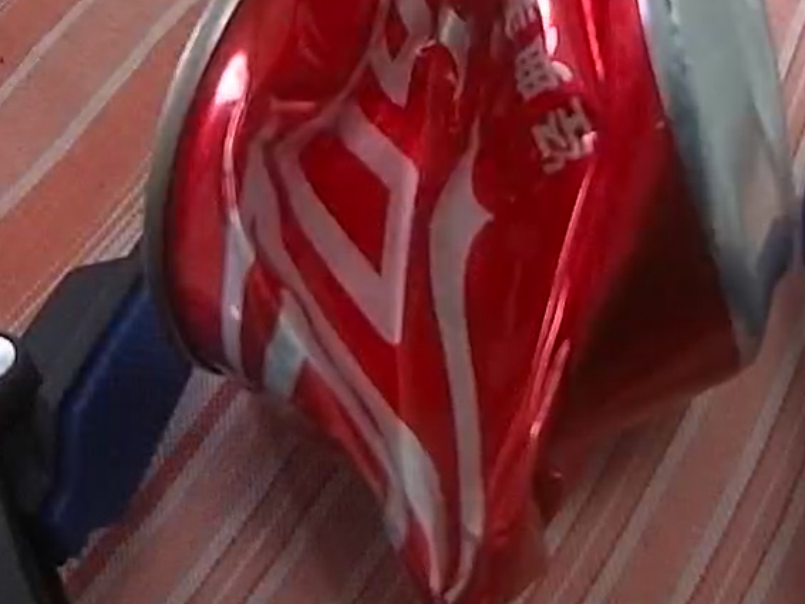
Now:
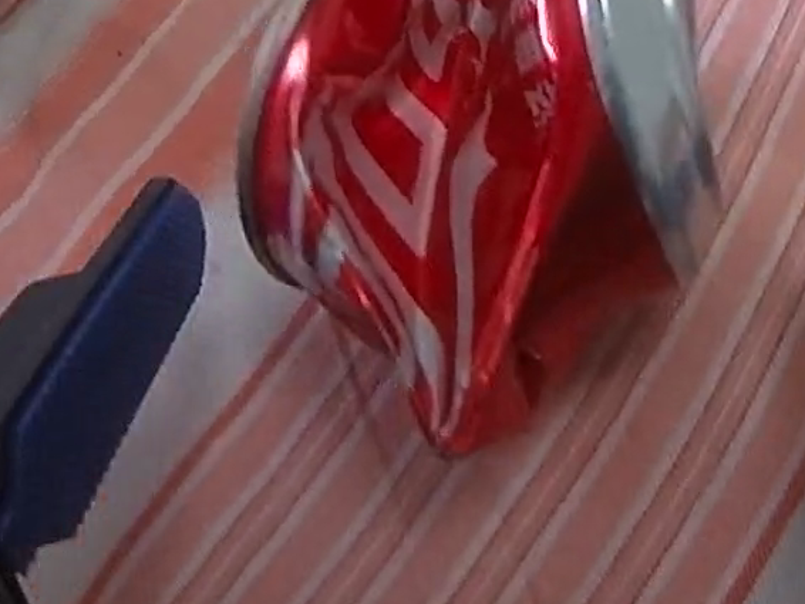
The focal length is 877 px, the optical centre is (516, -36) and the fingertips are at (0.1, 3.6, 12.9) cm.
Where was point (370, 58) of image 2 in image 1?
[325, 72]
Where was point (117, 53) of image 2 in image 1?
[0, 61]
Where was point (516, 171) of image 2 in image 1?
[521, 227]
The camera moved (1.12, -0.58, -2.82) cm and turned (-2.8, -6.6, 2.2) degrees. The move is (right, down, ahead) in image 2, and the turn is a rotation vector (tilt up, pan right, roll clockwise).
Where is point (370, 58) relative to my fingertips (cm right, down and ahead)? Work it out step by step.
Same point in image 1: (325, 72)
Lens distortion: small
Without the rotation = (325, 72) rotated by (2.8, 6.6, -2.2) degrees = (433, 32)
Parallax in x = 433 − 370 = 63 px
Pixels from centre = 433 − 516 = -83 px
Depth = (focal length × move right − pixels from centre × move ahead) / parallax = (877 × 1.12 − (-83) × (-2.82)) / 63 = (982.24 − 234.06) / 63 = 748.18 / 63 = 11.9 cm
Right of the camera = (x − centre x) × depth / focal length = (370 − 516) × 11.9 / 877 = -2.0 cm
Down from the camera = (y − centre y) × depth / focal length = (58 − (-36)) × 11.9 / 877 = 1.3 cm
From the fingertips = (right, down, depth) − fingertips = (-2.0, 1.3, 11.9) − (0.1, 3.6, 12.9) = (-2.1, -2.3, -1.0) cm
Between the fingers? no
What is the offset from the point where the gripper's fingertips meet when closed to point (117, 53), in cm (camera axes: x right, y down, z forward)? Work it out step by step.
Same point in image 1: (0, 61)
Lens distortion: too large to triangulate
Depth by eye ≈ 17.2 cm
Right of the camera ≈ -8.5 cm
Down from the camera ≈ 1.9 cm
From the fingertips = (right, down, depth) − fingertips = (-8.5, 1.9, 17.2) − (0.1, 3.6, 12.9) = (-8.6, -1.7, 4.3) cm
Between the fingers? no
